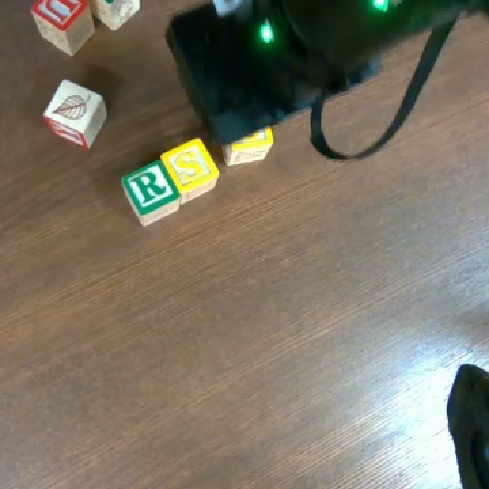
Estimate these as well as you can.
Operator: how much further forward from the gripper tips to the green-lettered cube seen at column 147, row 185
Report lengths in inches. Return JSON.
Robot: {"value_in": 8.1}
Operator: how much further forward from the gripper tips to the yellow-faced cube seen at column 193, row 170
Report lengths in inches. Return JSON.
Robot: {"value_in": 8.6}
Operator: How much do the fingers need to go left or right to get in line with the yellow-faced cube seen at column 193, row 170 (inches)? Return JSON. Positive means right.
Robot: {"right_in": -0.3}
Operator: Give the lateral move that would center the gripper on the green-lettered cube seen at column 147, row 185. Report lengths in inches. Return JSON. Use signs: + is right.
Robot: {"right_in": -1.5}
